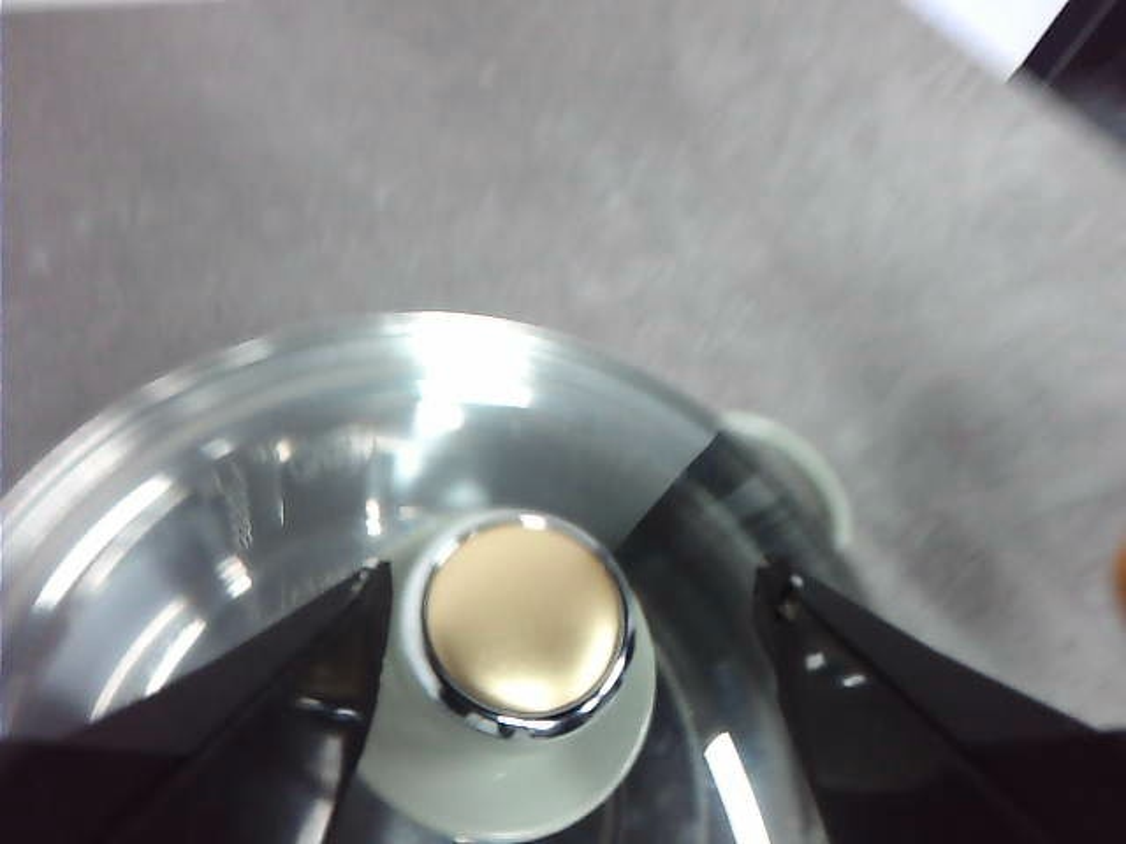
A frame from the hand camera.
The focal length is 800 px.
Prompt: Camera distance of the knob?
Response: 15.7 cm

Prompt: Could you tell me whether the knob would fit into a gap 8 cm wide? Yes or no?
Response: yes

